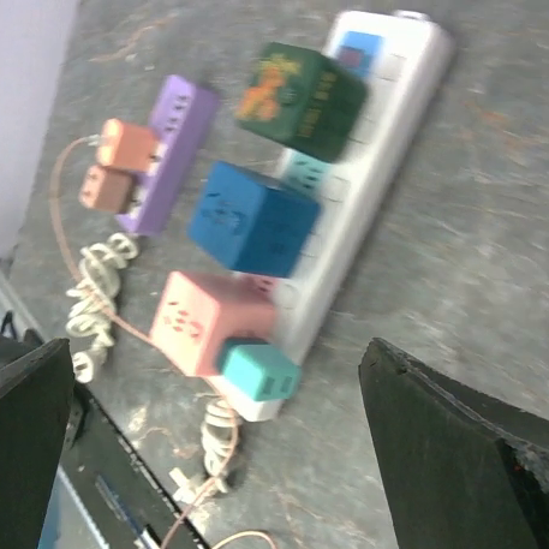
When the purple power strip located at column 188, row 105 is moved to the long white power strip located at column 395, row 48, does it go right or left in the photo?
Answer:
right
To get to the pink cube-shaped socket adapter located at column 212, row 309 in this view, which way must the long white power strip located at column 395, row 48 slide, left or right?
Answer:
left
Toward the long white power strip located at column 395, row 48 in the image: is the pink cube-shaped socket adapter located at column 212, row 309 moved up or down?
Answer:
up
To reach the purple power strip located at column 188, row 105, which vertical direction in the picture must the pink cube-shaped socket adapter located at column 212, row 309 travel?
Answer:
up
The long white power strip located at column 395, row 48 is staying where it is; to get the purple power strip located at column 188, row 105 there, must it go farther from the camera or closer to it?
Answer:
closer
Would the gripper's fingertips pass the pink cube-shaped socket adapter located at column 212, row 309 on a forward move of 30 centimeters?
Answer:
Yes.
